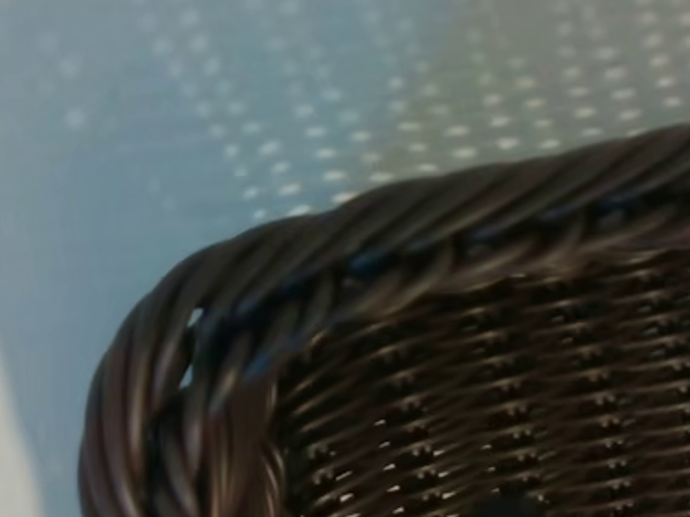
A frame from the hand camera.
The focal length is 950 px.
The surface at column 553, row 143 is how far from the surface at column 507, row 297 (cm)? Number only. 4.5
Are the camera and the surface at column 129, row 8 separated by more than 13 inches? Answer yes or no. no
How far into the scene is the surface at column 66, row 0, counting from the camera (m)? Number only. 0.221
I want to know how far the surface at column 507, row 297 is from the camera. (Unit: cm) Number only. 24.6
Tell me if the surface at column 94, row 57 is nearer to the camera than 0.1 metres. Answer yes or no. no
